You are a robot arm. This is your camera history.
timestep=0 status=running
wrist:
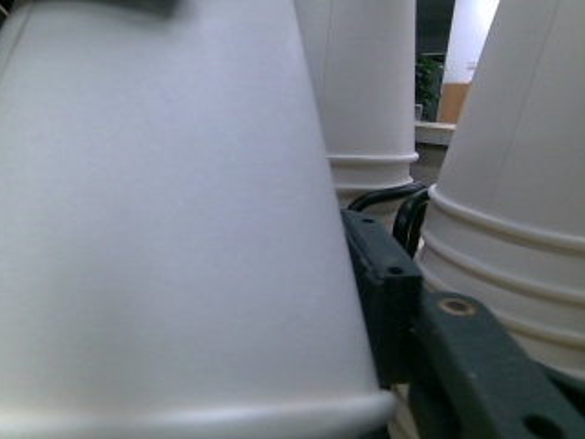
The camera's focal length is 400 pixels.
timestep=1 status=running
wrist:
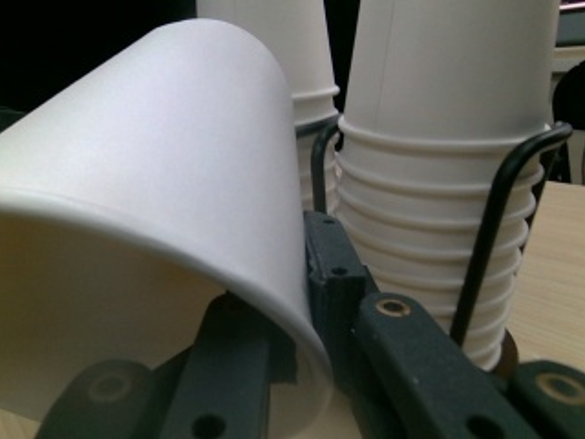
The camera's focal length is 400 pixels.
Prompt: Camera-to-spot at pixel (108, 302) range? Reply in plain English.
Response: 3.9 in or so.

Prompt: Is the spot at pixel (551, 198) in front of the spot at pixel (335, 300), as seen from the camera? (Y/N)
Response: N

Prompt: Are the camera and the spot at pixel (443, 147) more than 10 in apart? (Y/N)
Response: N

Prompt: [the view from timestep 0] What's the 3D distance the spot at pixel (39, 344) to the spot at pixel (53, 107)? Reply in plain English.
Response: 1.4 in

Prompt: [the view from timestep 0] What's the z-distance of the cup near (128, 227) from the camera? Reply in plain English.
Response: 2.2 in, roughly.

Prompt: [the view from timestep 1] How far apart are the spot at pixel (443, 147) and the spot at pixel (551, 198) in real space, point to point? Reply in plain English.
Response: 14.1 in

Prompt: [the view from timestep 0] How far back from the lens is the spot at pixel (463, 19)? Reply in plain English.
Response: That's 67.6 in.

